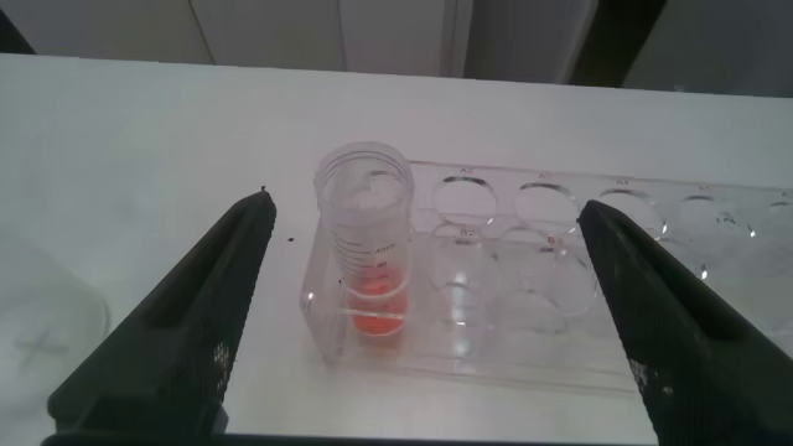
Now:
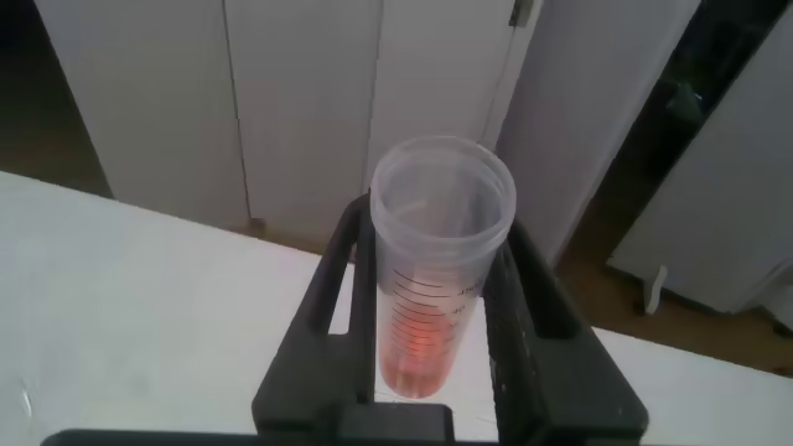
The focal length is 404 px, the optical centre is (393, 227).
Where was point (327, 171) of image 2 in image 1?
[299, 42]
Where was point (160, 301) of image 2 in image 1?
[118, 135]
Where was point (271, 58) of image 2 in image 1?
out of view
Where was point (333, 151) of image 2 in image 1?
[300, 16]
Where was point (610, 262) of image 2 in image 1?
hidden
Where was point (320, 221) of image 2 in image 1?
hidden
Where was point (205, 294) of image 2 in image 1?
[166, 120]
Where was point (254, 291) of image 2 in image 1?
[221, 109]
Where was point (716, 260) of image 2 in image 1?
[735, 64]
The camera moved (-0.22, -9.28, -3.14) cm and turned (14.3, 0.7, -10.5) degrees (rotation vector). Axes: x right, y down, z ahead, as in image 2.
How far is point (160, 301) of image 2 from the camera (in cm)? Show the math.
Same point in image 1: (118, 135)
Lens distortion: small
With the camera's turn undone = (118, 135) rotated by (-14.3, -0.7, 10.5) degrees = (133, 189)
Parallax in y = 189 − 301 = -112 px
Pixels from centre = 189 − 227 = -38 px
Depth = (focal length × move down − pixels from centre × move ahead) ÷ parallax = (404 × (-9.28) − (-38) × (-3.14)) ÷ (-112) = (-3749.12 − 119.32) ÷ (-112) = -3868.44 ÷ (-112) = 34.5 cm
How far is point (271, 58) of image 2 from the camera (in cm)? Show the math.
Same point in image 1: out of view, so can't triangulate
Estimated depth ≈ 103.1 cm
